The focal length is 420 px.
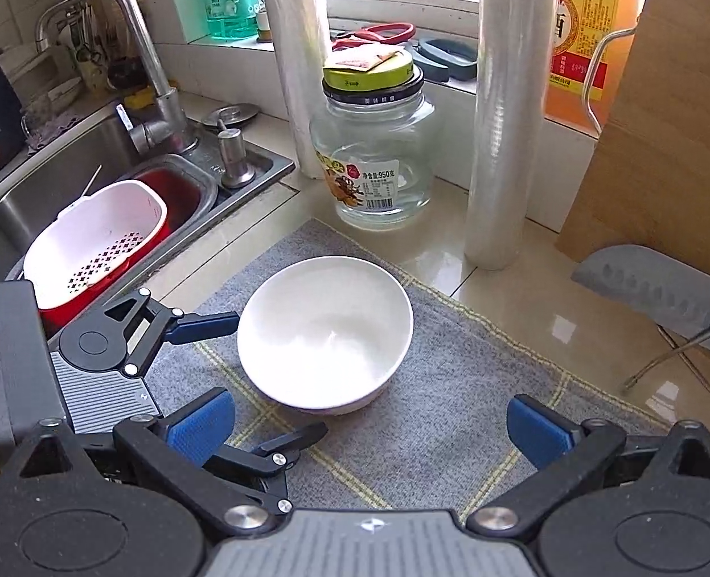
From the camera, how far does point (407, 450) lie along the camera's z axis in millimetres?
246

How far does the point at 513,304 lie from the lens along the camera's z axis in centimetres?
31.5

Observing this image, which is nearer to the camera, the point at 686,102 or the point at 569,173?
the point at 686,102

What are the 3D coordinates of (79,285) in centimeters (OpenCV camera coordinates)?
(-37.0, -0.5, 48.3)

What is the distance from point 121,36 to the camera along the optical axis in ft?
2.152

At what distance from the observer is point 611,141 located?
219 mm

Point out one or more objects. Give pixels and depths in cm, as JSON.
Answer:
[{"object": "knife", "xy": [688, 304], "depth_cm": 20.3}, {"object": "white colander", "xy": [95, 241], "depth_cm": 51.6}, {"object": "sink", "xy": [74, 179], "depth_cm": 73.7}]

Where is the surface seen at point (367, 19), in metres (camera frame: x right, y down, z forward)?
(0.013, -0.353, 0.475)

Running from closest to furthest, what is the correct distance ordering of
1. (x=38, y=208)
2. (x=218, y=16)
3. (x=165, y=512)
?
(x=165, y=512), (x=218, y=16), (x=38, y=208)

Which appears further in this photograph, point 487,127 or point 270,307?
point 270,307

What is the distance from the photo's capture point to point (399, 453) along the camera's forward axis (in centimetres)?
24.6

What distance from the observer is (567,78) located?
263mm

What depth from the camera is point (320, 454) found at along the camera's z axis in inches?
9.98

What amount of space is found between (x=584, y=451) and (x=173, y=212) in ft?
1.587

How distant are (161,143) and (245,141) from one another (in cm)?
13.5

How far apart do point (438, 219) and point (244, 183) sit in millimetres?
226

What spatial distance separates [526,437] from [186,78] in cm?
80.1

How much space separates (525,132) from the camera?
0.244 meters
